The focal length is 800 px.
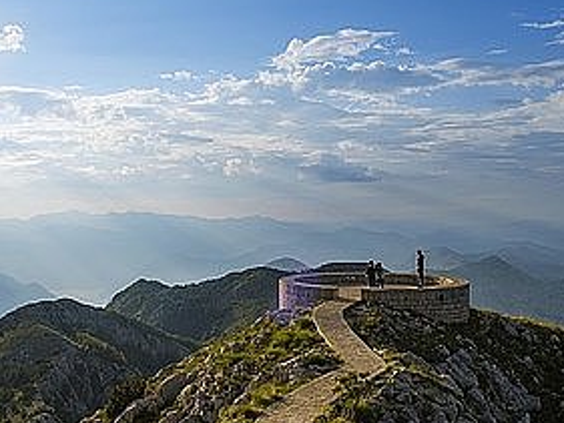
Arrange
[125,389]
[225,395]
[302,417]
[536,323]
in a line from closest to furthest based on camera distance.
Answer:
[302,417], [225,395], [125,389], [536,323]

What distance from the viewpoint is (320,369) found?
3842cm

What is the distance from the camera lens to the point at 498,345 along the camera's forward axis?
54.6m

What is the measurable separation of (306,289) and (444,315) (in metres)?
9.87

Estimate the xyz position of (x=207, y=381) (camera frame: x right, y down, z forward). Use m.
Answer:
(-3.88, 8.88, 40.98)

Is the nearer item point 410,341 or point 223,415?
point 223,415

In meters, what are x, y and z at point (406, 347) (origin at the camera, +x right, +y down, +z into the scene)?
(7.04, 7.94, 47.12)

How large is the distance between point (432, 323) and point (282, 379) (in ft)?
60.9

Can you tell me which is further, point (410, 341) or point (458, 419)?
point (410, 341)

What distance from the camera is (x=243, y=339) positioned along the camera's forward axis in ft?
166

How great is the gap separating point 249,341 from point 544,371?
20.2m

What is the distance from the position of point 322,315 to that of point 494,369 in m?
10.6

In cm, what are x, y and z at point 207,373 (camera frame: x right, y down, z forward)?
(-406, 886, 4288)

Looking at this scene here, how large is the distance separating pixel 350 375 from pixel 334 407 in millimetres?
5144

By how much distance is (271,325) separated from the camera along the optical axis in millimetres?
52377

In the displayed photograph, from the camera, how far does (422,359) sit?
146ft

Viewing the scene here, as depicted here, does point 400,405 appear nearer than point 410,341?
Yes

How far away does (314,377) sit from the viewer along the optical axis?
37.1m

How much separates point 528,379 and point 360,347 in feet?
50.9

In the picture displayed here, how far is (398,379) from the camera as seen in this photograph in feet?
107

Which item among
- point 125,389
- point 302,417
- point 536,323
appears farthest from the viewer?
point 536,323

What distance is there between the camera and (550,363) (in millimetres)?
56426

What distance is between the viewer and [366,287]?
6158 centimetres
